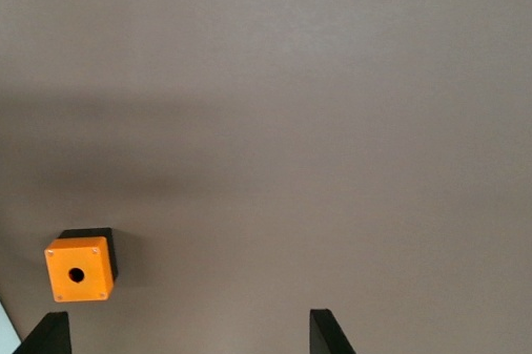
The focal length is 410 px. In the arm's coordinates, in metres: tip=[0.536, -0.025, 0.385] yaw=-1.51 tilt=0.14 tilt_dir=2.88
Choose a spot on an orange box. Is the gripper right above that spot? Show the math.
Orange box: at (80, 257)
Spot straight below the gripper: (219, 139)
Gap right in the picture ≈ -0.179 m
Gap up in the picture ≈ -0.144 m
Picture right, in the arm's axes = (cos(yaw), sin(yaw)) = (cos(-1.51), sin(-1.51)) = (0.061, -0.998)
Picture up, in the arm's axes = (-sin(yaw), cos(yaw)) = (0.998, 0.061)
Move = gap right · picture right + gap up · picture up = -0.179 · (0.061, -0.998) + (-0.144) · (0.998, 0.061) = (-0.155, 0.170) m
Target = tip + move = (0.536, -0.025) + (-0.155, 0.170) = (0.381, 0.145) m
Length of the move = √((-0.155)² + 0.170²) = 0.230 m
Lined up (within 0.02 m)? 0.230 ≥ 0.02, so no
